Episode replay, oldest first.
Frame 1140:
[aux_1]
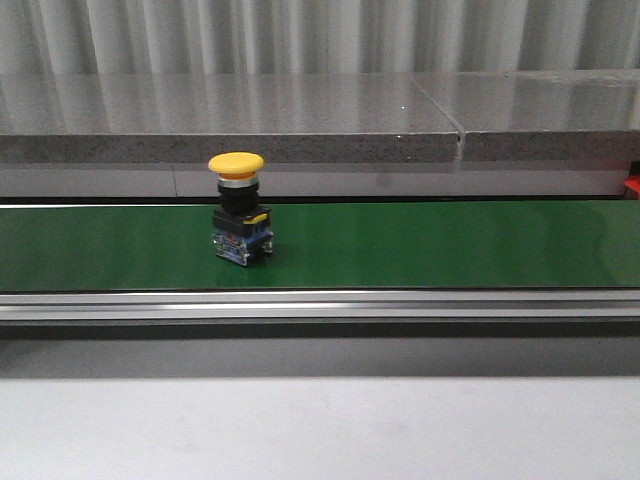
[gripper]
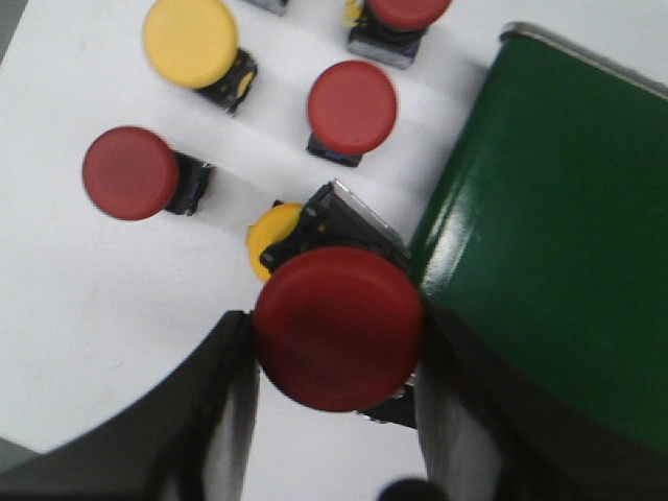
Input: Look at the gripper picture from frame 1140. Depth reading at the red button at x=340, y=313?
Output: 11 centimetres
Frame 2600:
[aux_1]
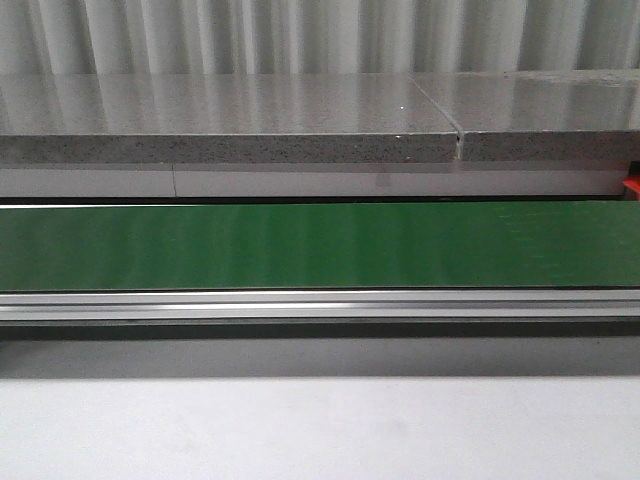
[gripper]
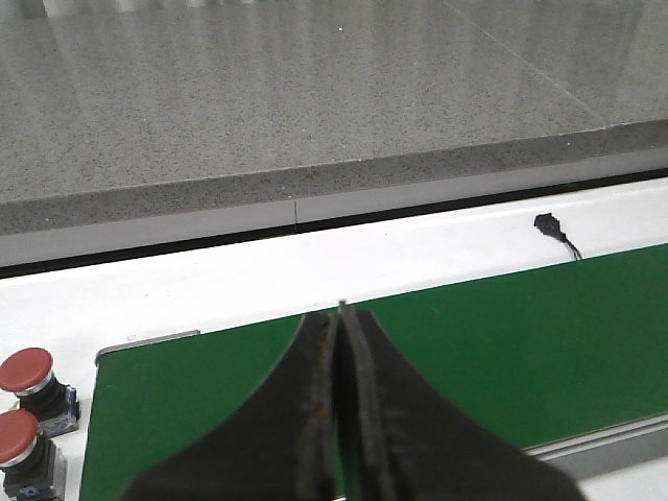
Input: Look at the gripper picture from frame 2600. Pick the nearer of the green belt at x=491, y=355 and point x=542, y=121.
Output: the green belt at x=491, y=355
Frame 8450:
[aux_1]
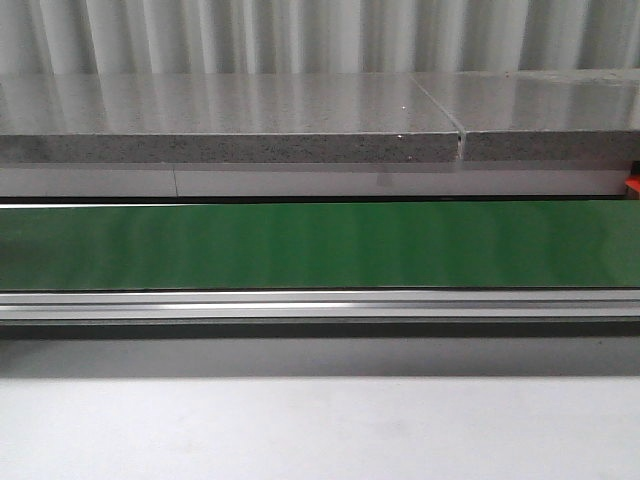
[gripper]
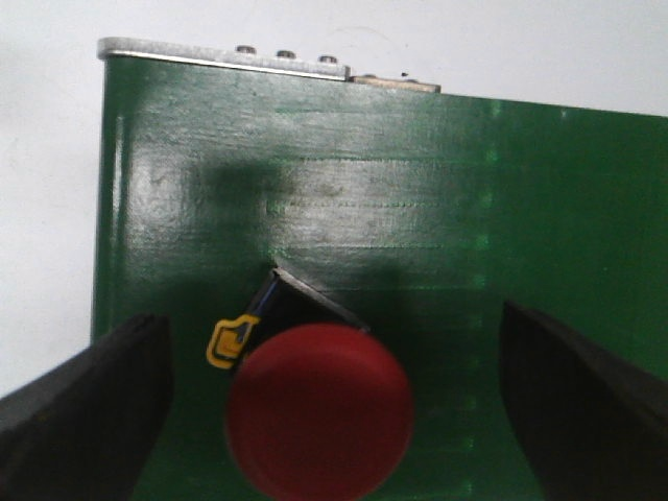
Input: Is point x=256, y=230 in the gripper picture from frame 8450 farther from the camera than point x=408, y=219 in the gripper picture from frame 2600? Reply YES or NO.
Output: NO
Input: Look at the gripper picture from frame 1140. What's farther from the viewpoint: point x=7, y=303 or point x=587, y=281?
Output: point x=7, y=303
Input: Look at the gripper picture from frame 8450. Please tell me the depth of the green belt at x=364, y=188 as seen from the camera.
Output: 18 centimetres
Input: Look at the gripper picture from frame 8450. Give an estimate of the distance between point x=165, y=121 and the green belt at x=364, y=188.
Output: 7 centimetres
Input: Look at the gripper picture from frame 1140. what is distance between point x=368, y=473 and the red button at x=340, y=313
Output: 23 centimetres
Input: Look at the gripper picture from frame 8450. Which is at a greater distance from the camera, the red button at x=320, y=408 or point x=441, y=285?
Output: point x=441, y=285
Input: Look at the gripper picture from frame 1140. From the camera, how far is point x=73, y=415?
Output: 29 centimetres
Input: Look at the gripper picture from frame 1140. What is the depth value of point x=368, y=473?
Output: 31 centimetres
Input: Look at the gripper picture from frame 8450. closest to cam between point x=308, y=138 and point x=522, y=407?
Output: point x=522, y=407
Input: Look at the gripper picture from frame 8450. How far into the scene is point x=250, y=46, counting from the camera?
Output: 23 centimetres
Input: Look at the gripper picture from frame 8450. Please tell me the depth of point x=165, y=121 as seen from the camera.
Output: 16 centimetres
